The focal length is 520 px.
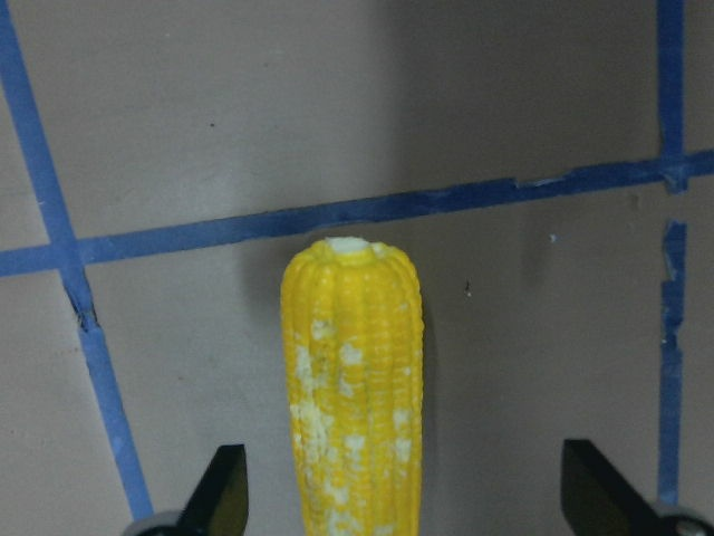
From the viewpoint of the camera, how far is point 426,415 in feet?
0.732

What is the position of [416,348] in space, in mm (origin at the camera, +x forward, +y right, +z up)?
(178, 20, -27)

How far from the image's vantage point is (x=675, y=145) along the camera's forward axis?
19.8 centimetres

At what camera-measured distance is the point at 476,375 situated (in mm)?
219

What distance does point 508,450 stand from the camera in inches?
9.04

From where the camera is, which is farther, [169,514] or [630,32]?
[169,514]

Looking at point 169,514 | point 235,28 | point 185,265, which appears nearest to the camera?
point 235,28

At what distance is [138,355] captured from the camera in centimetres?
20.9

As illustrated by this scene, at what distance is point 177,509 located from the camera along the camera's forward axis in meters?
0.229

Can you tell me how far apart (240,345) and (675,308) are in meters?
0.181

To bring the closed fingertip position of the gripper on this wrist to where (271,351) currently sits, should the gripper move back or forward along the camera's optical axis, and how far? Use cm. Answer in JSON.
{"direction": "forward", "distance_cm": 5.1}

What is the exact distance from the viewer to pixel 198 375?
0.213 meters

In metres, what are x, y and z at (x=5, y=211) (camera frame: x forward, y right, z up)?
(0.191, -0.132, 0.022)

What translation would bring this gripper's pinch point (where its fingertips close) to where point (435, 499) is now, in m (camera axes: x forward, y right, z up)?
(0.074, 0.022, -0.047)

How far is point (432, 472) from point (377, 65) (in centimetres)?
17.2

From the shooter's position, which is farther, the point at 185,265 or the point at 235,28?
the point at 185,265

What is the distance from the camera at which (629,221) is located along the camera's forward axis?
0.205m

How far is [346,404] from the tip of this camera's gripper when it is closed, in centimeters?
2.3

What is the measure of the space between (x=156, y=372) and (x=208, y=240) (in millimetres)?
60

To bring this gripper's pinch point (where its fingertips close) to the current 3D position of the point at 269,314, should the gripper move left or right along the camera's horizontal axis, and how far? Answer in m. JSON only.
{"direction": "left", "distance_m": 0.049}

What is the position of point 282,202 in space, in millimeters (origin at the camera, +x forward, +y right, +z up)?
(196, -29, 26)

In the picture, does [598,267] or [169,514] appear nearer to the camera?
[598,267]

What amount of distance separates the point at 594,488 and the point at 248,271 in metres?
0.137

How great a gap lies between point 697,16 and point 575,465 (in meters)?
0.165

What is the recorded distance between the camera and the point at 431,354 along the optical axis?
0.215 metres

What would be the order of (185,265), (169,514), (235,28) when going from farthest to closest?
(169,514) → (185,265) → (235,28)

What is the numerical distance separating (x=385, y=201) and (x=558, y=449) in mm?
136
